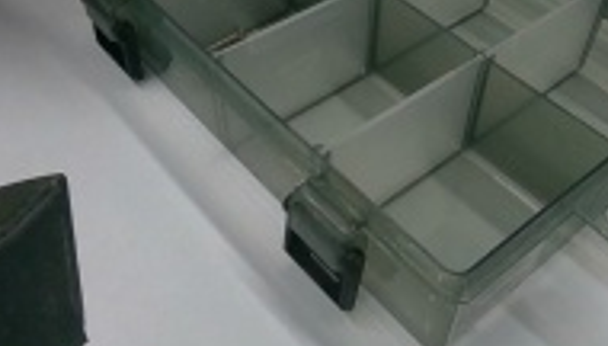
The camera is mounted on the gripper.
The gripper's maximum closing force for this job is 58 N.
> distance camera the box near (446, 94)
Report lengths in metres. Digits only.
0.198
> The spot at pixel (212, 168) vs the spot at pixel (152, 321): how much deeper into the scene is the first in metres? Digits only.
0.035
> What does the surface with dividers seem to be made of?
Translucent plastic
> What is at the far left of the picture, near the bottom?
It is a dark, angular object, probably part of the gripper.
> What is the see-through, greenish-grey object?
It is a plastic organizer box with divided compartments.
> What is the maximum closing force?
The maximum closing force is 58 N.
